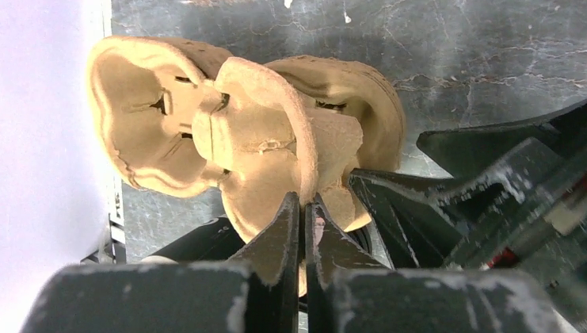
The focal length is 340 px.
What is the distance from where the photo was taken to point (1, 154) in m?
0.364

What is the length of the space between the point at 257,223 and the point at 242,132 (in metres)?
0.048

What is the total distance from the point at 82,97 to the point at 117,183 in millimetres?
112

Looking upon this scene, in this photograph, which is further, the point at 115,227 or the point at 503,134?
the point at 115,227

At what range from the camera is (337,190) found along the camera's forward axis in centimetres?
18.0

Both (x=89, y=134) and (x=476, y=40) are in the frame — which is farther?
(x=89, y=134)

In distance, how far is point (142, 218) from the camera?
0.415m

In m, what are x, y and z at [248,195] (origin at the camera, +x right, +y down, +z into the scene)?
(-0.024, 0.015, 0.184)

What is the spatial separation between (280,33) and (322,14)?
3.7 centimetres

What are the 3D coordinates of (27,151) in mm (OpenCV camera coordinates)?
(-293, -17, 386)

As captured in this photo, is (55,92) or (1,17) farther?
(55,92)

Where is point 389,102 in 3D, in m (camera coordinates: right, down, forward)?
(0.053, -0.035, 0.186)

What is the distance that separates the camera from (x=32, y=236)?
426 mm

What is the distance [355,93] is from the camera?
18.9 cm

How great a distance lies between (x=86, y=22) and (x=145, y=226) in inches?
9.33

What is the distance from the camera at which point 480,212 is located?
11.6cm

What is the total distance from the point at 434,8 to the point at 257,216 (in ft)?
0.574

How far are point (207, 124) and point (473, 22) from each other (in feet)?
0.581

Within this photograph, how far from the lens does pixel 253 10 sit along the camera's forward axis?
269 mm

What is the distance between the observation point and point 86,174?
1.516ft

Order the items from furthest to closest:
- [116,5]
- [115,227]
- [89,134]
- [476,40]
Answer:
[115,227] > [89,134] > [116,5] > [476,40]

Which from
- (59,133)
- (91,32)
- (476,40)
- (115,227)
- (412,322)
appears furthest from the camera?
(115,227)

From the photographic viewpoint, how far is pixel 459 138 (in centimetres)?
20.1
